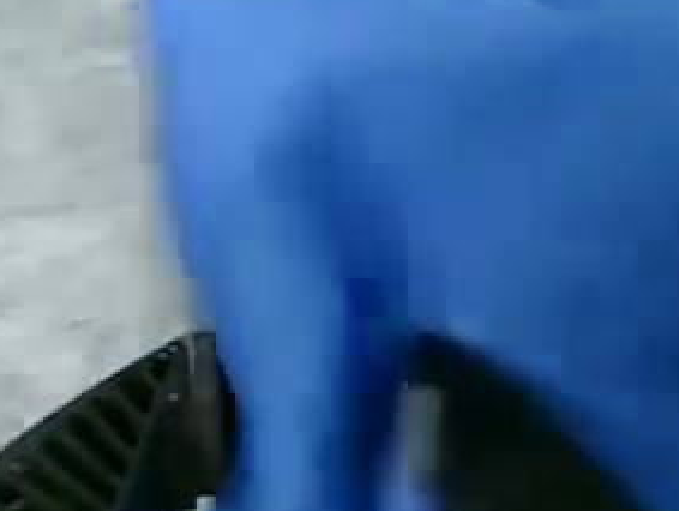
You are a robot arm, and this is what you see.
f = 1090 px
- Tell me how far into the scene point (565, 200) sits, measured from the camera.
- About 10.9 cm from the camera.
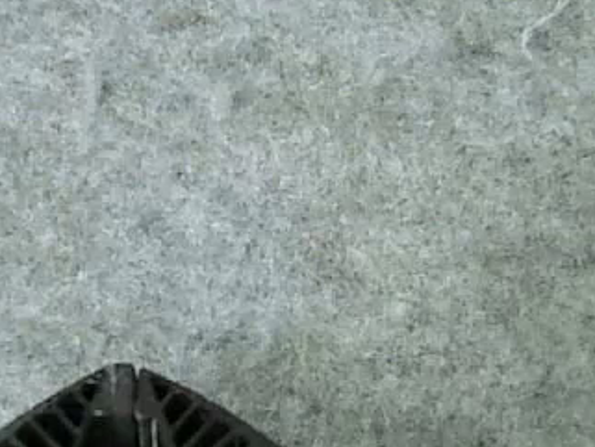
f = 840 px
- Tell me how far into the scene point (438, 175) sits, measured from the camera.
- About 16.8 cm from the camera.
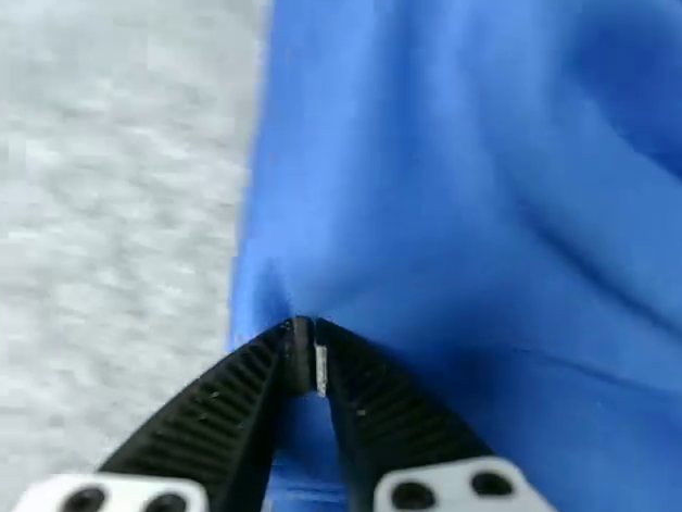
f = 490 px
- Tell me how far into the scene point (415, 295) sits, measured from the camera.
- About 11.1 cm from the camera.
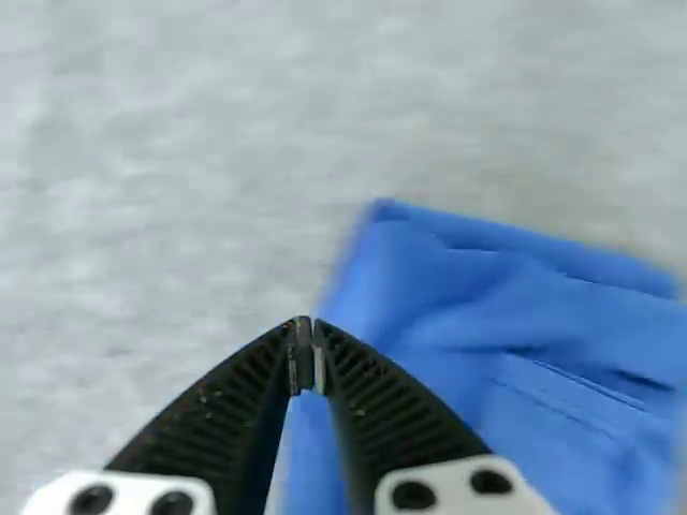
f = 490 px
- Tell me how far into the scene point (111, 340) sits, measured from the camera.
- About 21.2 cm from the camera.
